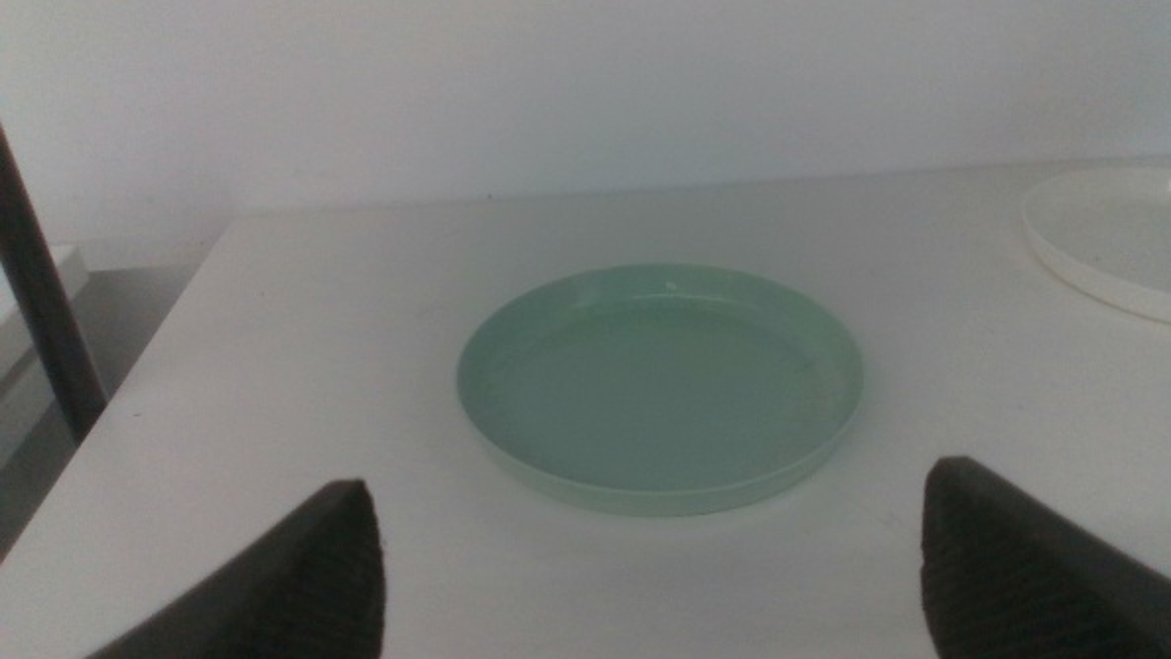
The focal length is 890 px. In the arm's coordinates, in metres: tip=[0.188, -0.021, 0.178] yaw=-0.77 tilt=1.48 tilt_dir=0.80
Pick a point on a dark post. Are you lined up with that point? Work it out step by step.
Dark post: at (44, 285)
Spot straight below the gripper: below the picture
Gap right in the picture ≈ -0.261 m
Gap up in the picture ≈ 0.268 m
Picture right, in the arm's axes = (cos(yaw), sin(yaw)) = (cos(-0.77), sin(-0.77)) = (0.718, -0.696)
Picture up, in the arm's axes = (-sin(yaw), cos(yaw)) = (0.696, 0.718)
Move = gap right * picture right + gap up * picture up = -0.261 * (0.718, -0.696) + 0.268 * (0.696, 0.718) = (-0.001, 0.374) m
Goal = tip + move = (0.188, -0.021) + (-0.001, 0.374) = (0.187, 0.353) m
Distance to move = sqrt((-0.001)^2 + 0.374^2) = 0.374 m
Lined up (within 0.02 m)? 0.374 >= 0.02, so no
